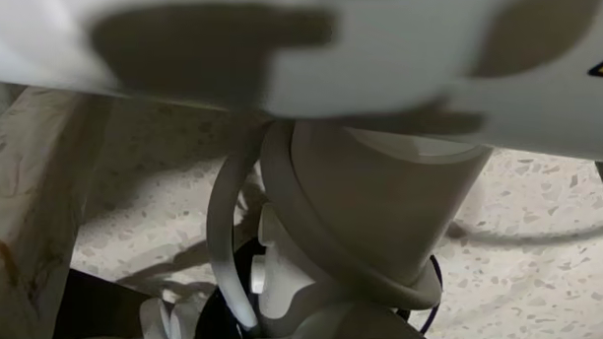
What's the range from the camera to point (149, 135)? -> 0.151 m
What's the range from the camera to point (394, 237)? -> 0.120 m
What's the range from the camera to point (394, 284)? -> 0.124 m
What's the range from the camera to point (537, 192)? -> 0.170 m
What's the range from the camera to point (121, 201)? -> 0.169 m
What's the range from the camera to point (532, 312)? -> 0.215 m
